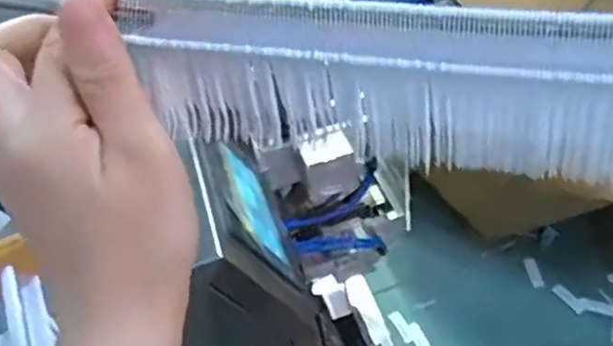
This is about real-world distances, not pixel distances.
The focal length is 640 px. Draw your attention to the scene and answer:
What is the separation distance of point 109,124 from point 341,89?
0.09 meters

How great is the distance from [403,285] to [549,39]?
58.82 inches

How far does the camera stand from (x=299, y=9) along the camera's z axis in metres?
0.23

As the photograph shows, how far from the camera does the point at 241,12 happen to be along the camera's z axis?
0.808ft

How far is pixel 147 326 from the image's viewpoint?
236 millimetres

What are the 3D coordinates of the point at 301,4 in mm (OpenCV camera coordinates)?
(-2, -62, 233)

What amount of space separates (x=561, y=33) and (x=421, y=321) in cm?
150.1

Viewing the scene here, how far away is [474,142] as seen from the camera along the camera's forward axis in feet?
0.83

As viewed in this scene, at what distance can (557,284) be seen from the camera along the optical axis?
1.56 metres

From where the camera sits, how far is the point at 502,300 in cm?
159.6

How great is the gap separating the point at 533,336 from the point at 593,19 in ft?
4.92

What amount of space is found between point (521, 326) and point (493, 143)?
56.97 inches

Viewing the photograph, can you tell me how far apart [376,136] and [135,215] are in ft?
0.34

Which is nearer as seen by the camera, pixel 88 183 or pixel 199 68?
pixel 88 183

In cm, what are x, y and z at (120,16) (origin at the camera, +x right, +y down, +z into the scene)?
(-7.7, -6.5, 26.8)

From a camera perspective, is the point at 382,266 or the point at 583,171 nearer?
the point at 583,171

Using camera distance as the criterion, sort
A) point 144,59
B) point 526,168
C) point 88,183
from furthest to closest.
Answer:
1. point 144,59
2. point 526,168
3. point 88,183

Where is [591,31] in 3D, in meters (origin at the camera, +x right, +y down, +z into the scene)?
(0.093, -0.046, 0.200)

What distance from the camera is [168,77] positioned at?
11.21 inches

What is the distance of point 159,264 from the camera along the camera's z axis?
0.777 ft

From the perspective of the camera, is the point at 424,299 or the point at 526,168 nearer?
the point at 526,168

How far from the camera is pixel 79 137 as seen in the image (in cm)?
22.6

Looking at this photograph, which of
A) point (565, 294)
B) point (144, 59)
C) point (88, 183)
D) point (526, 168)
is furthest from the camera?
point (565, 294)
